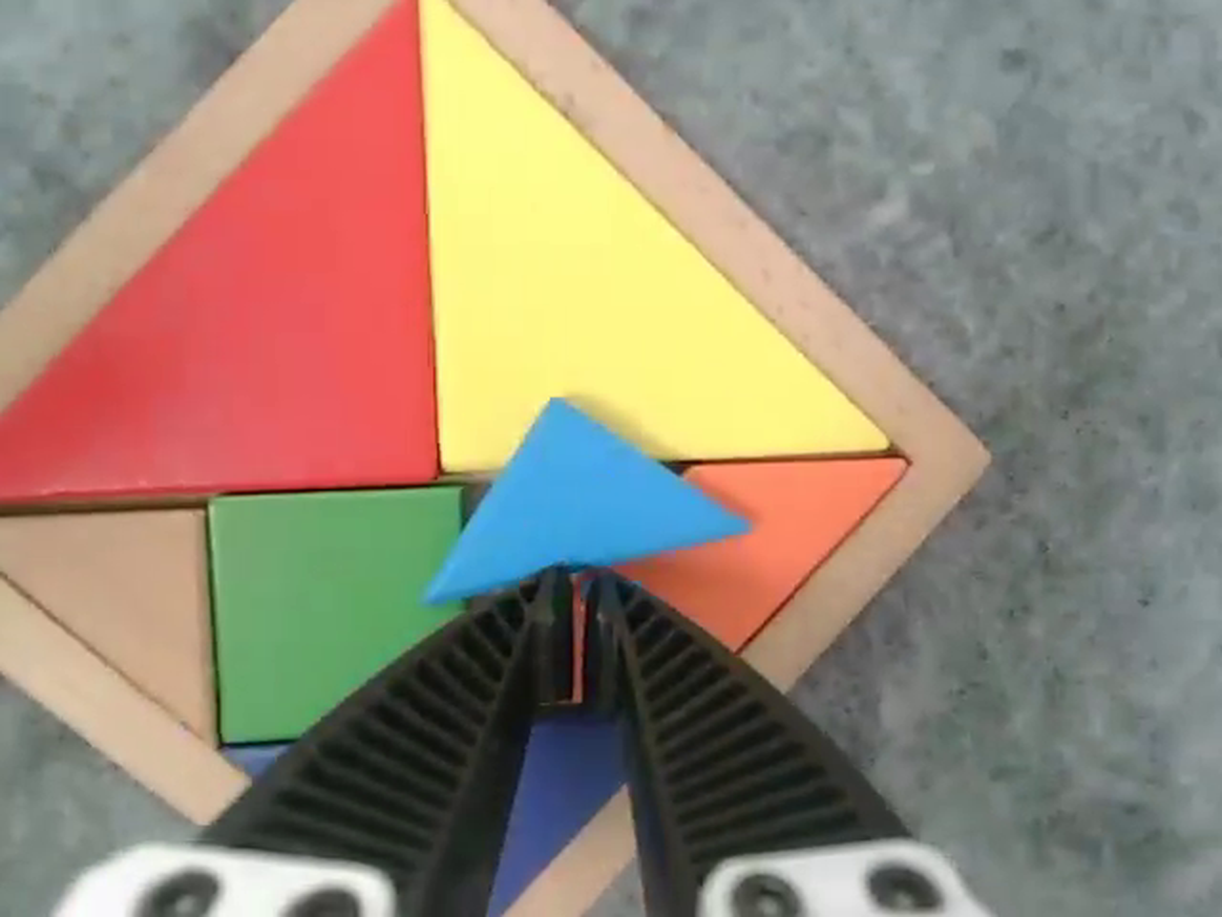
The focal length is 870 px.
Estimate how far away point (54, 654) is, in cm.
12.8
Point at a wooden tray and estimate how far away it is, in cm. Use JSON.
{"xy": [951, 459], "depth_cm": 13.9}
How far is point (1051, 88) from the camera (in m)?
0.143
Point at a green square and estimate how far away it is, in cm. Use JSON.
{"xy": [337, 602], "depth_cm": 13.1}
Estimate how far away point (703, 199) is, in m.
0.132
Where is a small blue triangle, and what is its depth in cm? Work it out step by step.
Position in the image: (573, 499)
Endpoints: (552, 399), (589, 567)
Size in pixels = √((589 − 552)² + (567 − 399)²) = 172 px
Actual size ≈ 2.6 cm
Depth = focal length × actual size ÷ size in pixels = 870 × 2.6 ÷ 172 = 13.2 cm
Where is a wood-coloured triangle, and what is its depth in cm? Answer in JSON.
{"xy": [107, 595], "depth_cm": 12.8}
